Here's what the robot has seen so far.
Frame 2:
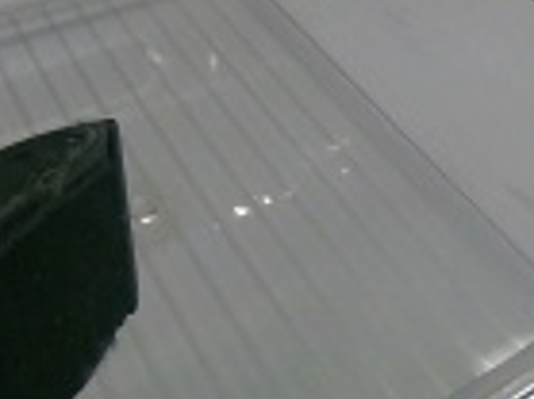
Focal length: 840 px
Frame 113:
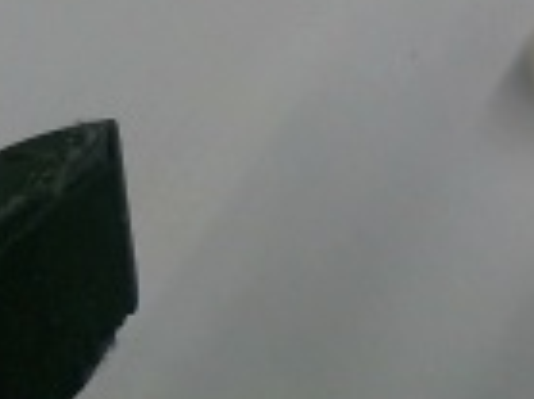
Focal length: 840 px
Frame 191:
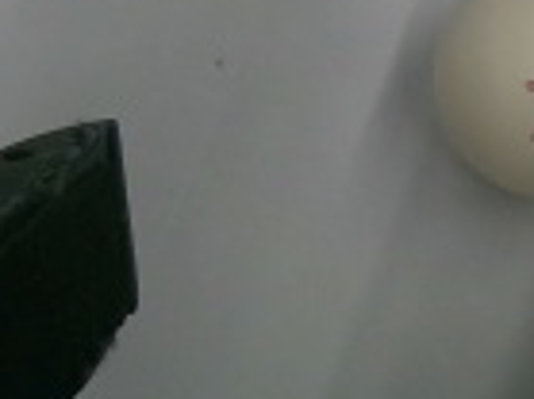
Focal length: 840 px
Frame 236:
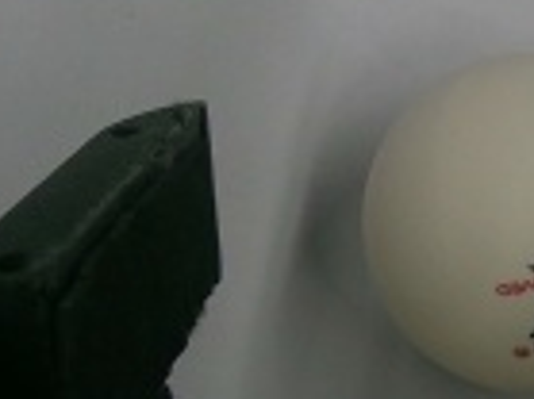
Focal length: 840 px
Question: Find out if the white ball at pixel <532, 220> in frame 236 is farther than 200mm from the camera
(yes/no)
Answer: no

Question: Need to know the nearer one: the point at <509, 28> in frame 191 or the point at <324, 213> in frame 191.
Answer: point at <509, 28> in frame 191

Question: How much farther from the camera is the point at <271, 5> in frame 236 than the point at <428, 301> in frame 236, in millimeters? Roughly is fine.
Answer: 40

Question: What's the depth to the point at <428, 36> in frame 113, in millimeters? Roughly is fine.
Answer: 283

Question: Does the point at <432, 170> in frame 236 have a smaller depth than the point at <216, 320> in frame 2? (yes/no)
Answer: yes

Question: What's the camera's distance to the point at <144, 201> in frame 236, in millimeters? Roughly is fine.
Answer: 80

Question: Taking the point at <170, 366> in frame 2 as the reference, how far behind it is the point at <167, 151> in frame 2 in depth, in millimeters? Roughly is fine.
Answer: 52

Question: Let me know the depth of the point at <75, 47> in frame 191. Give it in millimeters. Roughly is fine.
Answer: 178

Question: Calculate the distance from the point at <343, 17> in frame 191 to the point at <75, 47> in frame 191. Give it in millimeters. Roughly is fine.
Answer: 54

